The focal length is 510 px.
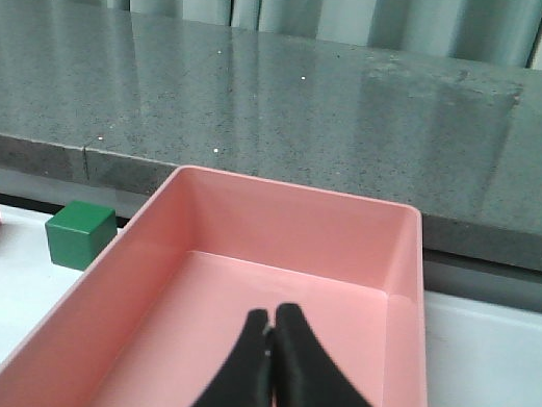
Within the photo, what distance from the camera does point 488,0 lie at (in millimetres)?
1007

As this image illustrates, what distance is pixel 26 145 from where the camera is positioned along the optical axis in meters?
0.55

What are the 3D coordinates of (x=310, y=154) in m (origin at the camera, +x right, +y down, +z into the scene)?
(0.045, -0.055, 0.581)

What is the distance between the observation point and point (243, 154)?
564mm

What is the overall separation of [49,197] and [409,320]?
0.42 m

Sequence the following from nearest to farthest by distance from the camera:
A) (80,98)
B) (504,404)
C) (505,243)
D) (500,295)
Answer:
(504,404), (505,243), (500,295), (80,98)

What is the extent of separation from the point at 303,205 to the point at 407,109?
0.33m

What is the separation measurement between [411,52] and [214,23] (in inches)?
16.41

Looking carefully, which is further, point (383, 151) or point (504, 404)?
point (383, 151)

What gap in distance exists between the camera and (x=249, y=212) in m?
0.52

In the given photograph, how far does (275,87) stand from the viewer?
0.77m

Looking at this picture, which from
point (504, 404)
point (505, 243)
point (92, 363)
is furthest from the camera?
point (505, 243)

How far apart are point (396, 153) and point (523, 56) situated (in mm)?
590

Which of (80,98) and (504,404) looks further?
(80,98)

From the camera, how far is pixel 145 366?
1.362 ft

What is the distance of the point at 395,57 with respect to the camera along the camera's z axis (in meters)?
1.00

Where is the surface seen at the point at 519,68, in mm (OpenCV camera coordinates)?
(489, -266, 1018)

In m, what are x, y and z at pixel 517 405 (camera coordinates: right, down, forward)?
(0.202, 0.165, 0.423)

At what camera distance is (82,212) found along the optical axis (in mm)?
519

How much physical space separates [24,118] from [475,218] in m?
0.50

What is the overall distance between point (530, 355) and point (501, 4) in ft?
2.55

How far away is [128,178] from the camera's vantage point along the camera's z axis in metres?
0.55

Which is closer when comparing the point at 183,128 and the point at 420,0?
the point at 183,128
